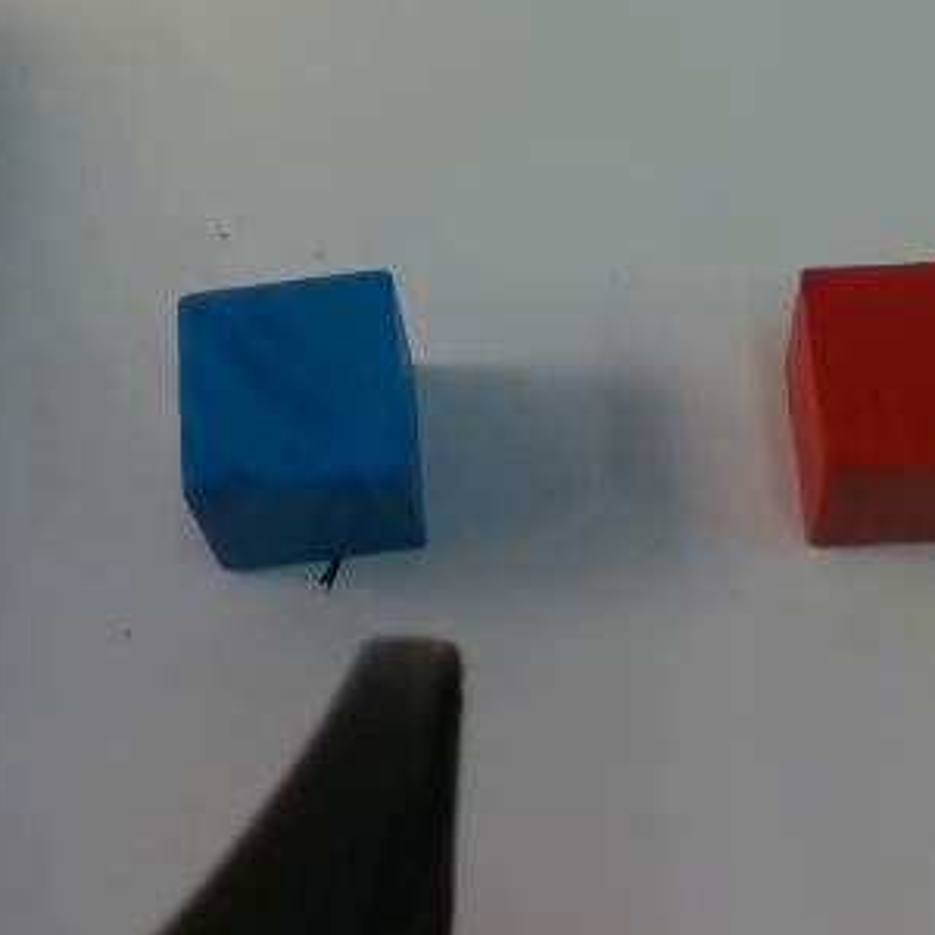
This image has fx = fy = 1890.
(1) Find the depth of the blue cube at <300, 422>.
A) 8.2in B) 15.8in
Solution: B)
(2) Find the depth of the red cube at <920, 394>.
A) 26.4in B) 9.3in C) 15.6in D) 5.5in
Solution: C)
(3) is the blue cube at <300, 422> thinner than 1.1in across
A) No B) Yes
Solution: A)
